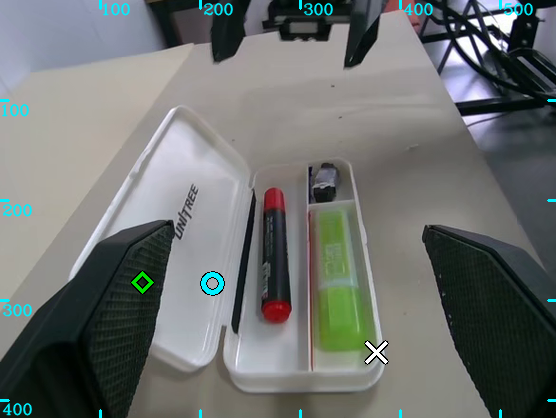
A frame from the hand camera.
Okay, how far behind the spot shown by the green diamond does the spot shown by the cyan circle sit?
~15.7 centimetres.

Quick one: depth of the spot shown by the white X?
~19.2 centimetres.

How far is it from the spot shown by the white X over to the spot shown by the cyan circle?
~10.5 centimetres.

